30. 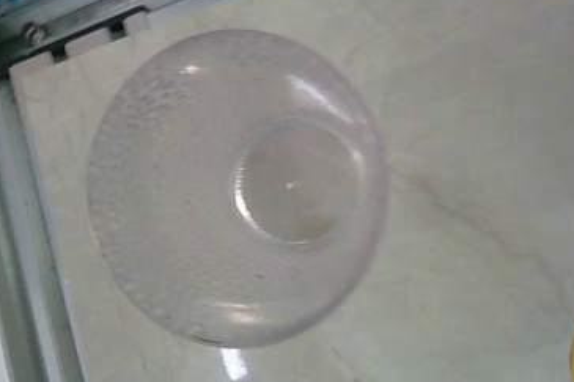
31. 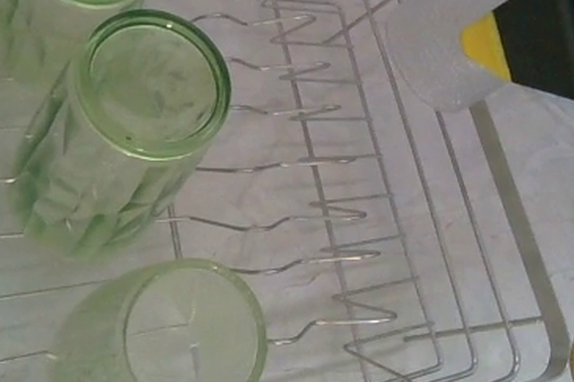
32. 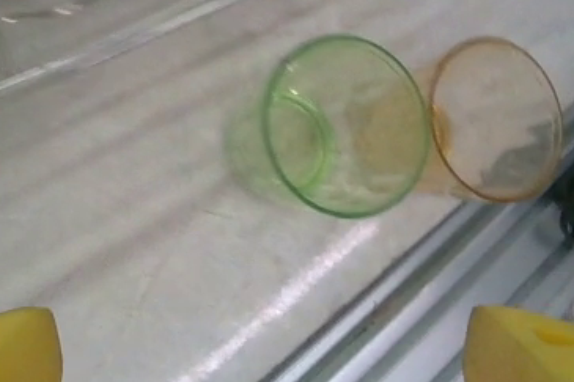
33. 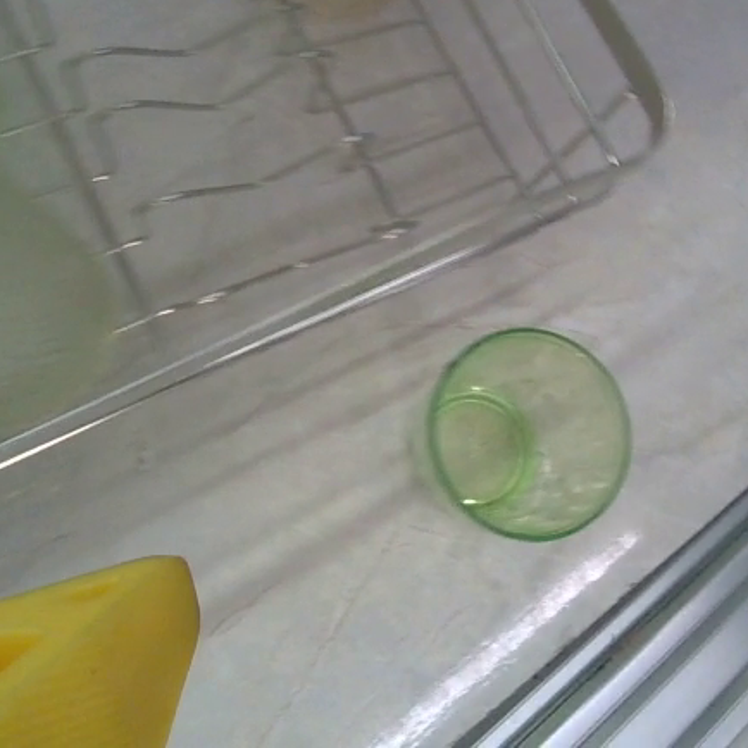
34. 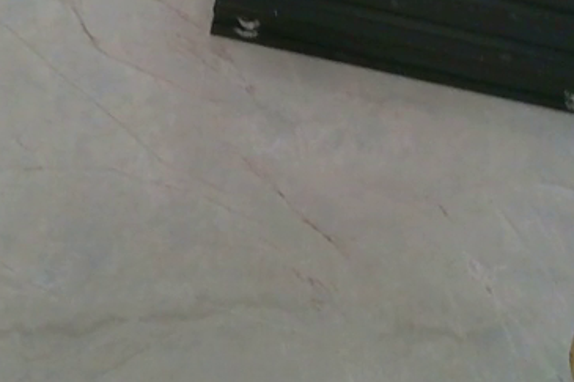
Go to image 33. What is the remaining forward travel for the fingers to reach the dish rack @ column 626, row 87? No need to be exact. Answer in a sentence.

The dish rack @ column 626, row 87 is 34 cm ahead.

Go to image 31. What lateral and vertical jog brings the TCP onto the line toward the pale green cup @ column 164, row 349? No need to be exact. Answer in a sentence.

Shift 3 cm left and 10 cm down.

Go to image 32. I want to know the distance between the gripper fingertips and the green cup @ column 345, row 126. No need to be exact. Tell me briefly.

About 24 cm straight-line.

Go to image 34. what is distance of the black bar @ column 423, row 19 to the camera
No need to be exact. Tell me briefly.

Somewhere near 22 cm.

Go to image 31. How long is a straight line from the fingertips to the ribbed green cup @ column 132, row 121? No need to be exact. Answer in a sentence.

That's about 14 cm.

